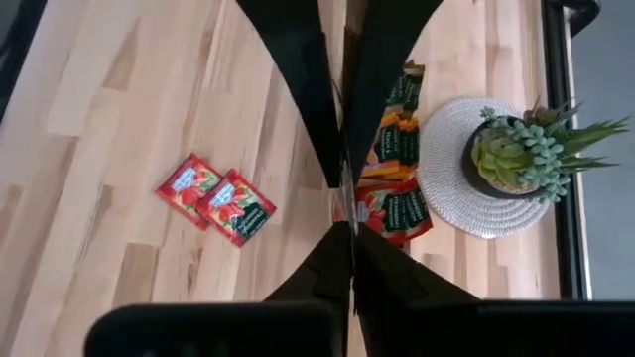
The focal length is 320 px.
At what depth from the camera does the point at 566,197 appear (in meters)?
0.42

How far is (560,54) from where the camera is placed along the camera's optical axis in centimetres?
47.8

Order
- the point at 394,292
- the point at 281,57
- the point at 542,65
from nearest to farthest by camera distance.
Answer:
1. the point at 394,292
2. the point at 281,57
3. the point at 542,65

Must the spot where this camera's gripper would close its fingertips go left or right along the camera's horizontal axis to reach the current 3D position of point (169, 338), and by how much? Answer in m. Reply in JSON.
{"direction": "left", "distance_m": 0.027}

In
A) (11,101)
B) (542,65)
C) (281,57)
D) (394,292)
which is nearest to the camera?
(394,292)

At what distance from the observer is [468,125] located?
441mm

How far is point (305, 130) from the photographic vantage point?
426 millimetres

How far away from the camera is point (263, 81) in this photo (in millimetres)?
436

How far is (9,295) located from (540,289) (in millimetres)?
623

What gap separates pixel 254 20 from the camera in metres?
0.08

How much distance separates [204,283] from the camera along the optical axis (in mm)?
372

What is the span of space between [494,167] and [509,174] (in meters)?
0.02

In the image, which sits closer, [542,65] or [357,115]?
[357,115]

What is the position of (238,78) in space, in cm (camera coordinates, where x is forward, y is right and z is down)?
(43.4, -11.2, -13.6)

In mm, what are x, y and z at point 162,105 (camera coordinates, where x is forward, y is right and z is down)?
(416, -207, -96)

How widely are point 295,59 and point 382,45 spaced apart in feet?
0.08

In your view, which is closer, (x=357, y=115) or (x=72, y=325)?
(x=357, y=115)

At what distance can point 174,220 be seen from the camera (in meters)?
0.39

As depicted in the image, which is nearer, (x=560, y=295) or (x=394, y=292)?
(x=394, y=292)

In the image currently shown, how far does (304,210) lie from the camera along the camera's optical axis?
0.40 meters

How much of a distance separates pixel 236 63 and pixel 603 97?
1776 millimetres

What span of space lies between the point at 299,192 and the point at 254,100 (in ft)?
0.45

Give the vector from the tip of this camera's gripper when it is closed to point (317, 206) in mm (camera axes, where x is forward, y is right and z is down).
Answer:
(295, -15, 15)

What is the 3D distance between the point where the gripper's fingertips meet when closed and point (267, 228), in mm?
297

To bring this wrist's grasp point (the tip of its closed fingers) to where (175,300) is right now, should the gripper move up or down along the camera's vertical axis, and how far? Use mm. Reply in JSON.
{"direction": "down", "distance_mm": 120}

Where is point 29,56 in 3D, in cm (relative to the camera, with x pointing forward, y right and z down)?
(41.4, -37.9, -16.1)

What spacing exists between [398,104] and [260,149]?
0.18 metres
